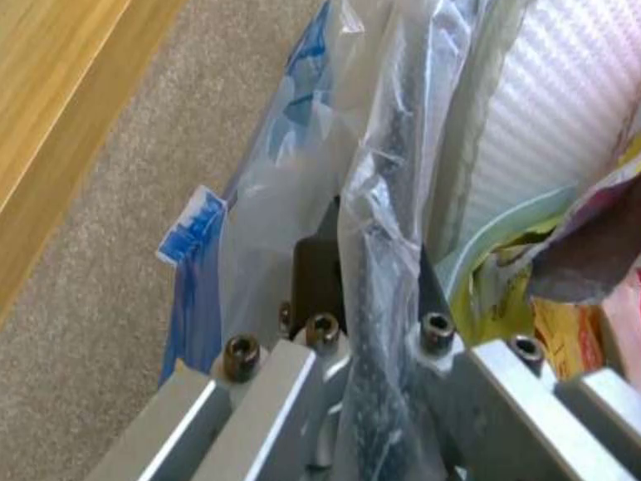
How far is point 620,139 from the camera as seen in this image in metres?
0.158

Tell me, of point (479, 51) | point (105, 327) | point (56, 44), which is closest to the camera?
point (479, 51)

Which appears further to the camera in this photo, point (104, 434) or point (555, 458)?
point (104, 434)

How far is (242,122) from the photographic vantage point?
464 millimetres

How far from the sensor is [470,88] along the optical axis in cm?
13.6

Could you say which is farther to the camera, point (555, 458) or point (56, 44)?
point (56, 44)

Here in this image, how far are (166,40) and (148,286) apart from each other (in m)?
0.213

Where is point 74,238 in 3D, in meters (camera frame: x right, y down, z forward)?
(-0.242, -0.002, 0.395)

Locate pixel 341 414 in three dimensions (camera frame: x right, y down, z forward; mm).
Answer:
(5, 31, 97)

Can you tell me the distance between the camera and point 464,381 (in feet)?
0.294

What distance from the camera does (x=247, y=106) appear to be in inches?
18.47

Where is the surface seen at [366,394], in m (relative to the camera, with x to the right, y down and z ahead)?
(0.011, 0.028, 0.099)

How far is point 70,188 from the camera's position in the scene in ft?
1.265

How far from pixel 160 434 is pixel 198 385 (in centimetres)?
1.2

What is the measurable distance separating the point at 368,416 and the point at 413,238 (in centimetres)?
3.7

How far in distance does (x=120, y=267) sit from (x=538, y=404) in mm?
402

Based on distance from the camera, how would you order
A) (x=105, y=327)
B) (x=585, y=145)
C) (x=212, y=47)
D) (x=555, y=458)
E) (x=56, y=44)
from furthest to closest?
(x=212, y=47) → (x=105, y=327) → (x=56, y=44) → (x=585, y=145) → (x=555, y=458)

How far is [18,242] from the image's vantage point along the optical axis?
340 millimetres

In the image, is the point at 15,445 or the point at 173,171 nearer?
the point at 15,445

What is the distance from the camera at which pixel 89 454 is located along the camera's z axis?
0.362m

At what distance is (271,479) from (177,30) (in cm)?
47.5

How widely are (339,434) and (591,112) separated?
5.17 inches

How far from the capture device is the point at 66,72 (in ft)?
1.096
